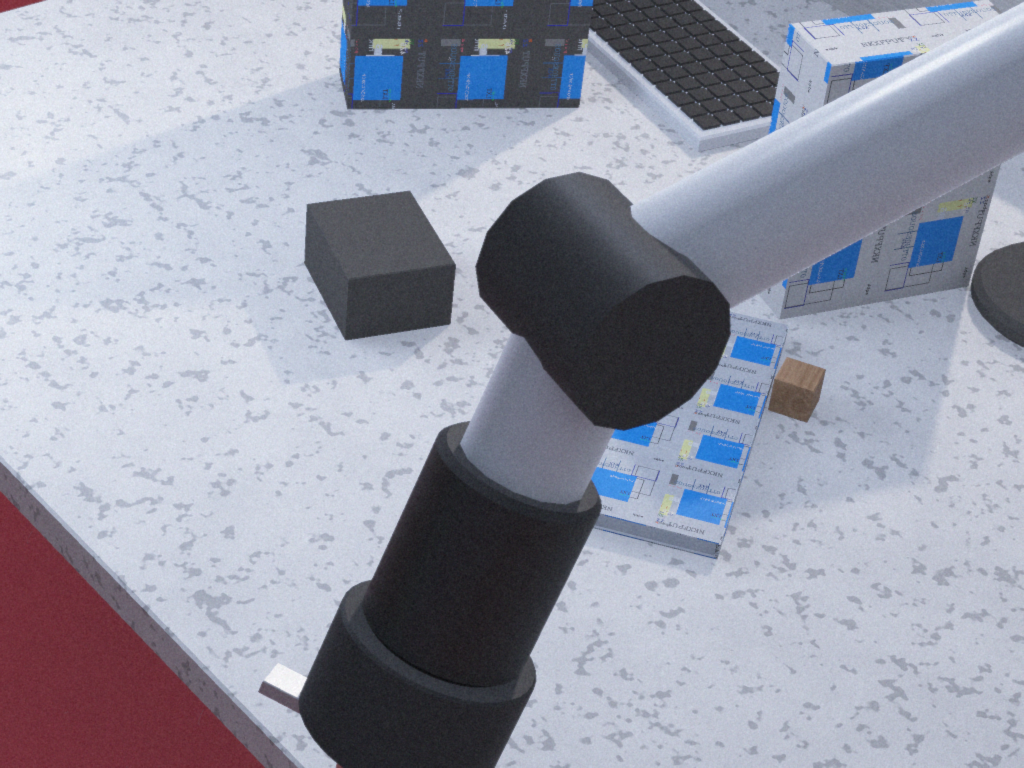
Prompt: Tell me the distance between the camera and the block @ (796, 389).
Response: 1.46 meters

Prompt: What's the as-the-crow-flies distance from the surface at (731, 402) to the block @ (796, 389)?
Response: 0.04 meters

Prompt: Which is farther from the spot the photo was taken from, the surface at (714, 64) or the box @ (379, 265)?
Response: The surface at (714, 64)

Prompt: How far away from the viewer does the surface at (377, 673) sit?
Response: 0.79 meters

